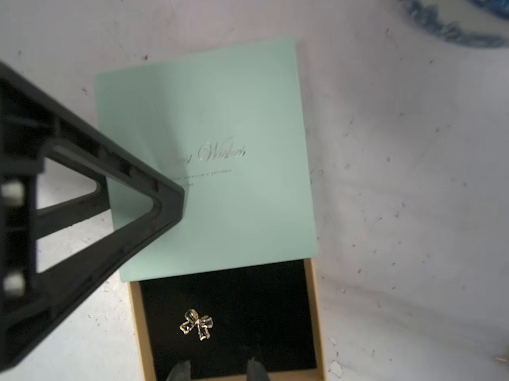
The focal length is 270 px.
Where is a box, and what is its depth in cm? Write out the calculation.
Pixel: (259, 302)
Opposite edges: (138, 346), (319, 322)
Apparent span = √((319 - 138)² + (346 - 322)²) = 183 px
True span ≈ 10.1 cm
Distance from the camera = focal length · true span / apparent span = 270 · 10.1 / 183 = 14.9 cm
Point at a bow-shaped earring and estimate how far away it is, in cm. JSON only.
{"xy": [203, 322], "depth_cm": 15.5}
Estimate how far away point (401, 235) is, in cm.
15.2
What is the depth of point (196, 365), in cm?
15.6
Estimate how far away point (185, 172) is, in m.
0.125
